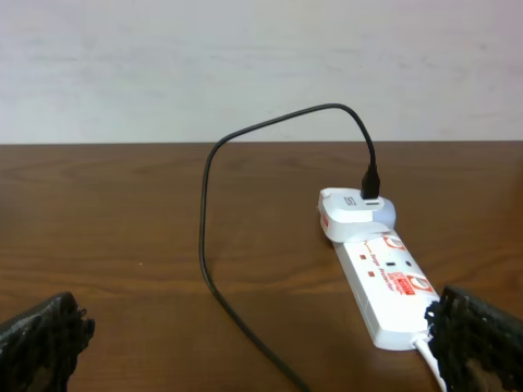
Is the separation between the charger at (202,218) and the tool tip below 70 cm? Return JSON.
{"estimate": true}
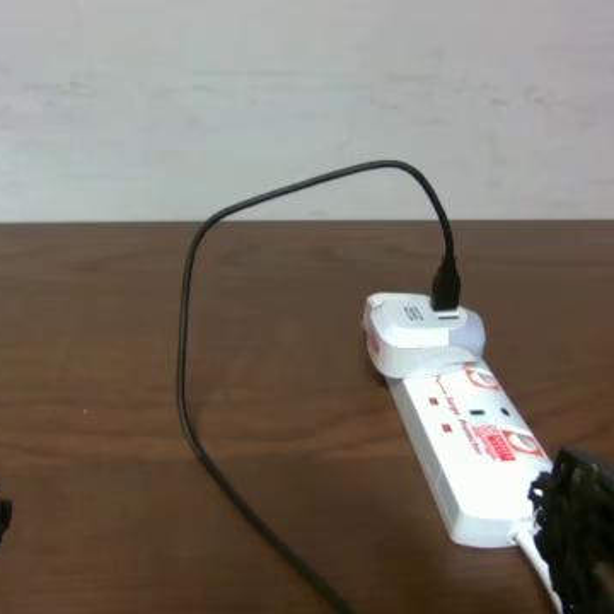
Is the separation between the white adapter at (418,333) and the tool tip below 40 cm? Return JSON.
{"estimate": true}
